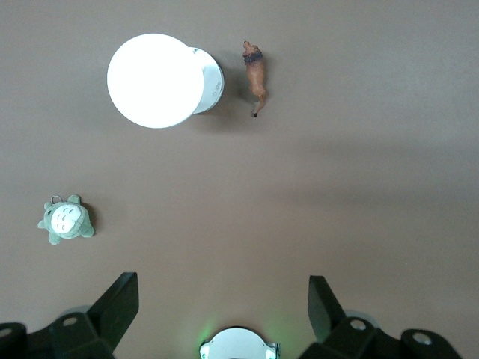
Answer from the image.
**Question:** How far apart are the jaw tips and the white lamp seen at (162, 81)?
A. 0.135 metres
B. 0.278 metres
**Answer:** B.

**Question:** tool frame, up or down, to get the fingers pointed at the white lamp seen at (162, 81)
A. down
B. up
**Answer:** B.

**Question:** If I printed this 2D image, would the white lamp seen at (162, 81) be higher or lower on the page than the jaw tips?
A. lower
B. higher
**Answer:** B.

